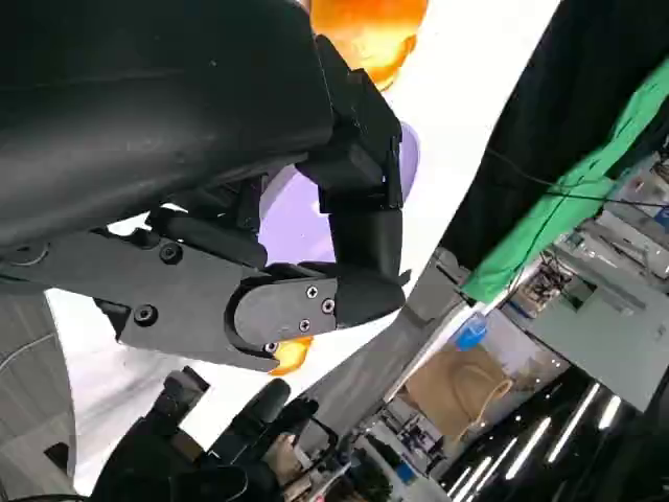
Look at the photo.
Q: How much distance separates the camera from the point at (374, 482)?
A: approximately 494.9 cm
Q: Distance of the point at (629, 349) from the lens?
A: approximately 114.4 cm
Q: what is distance of the point at (563, 61) to the camera
A: approximately 62.0 cm
Q: Please report the distance between the lens and the point at (53, 454).
A: approximately 39.5 cm
Q: What's the distance from my viewpoint to the point at (419, 440)?
A: approximately 520.2 cm
Q: Need depth of the point at (142, 359) from the camera.
A: approximately 32.4 cm
Q: How far is the point at (549, 49) from where the picture was taken?
A: approximately 62.4 cm
